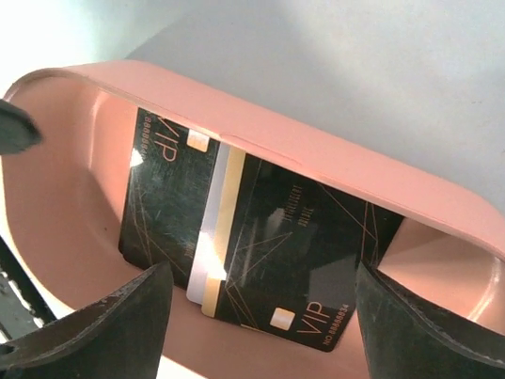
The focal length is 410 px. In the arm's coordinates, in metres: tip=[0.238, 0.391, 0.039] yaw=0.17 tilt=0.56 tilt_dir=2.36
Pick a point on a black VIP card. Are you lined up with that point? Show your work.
Black VIP card: at (173, 157)
Spot straight below the gripper: (273, 254)
Gap right in the picture ≈ -0.043 m
Gap up in the picture ≈ 0.036 m
Picture right, in the arm's axes = (cos(yaw), sin(yaw)) = (cos(0.17), sin(0.17)) = (0.986, 0.169)
Picture up, in the arm's axes = (-sin(yaw), cos(yaw)) = (-0.169, 0.986)
Move = gap right × picture right + gap up × picture up = -0.043 × (0.986, 0.169) + 0.036 × (-0.169, 0.986) = (-0.048, 0.028) m
Goal = tip + move = (0.238, 0.391) + (-0.048, 0.028) = (0.190, 0.419) m
Length of the move = √((-0.048)² + 0.028²) = 0.056 m
Lined up (within 0.02 m)? 0.056 ≥ 0.02, so no
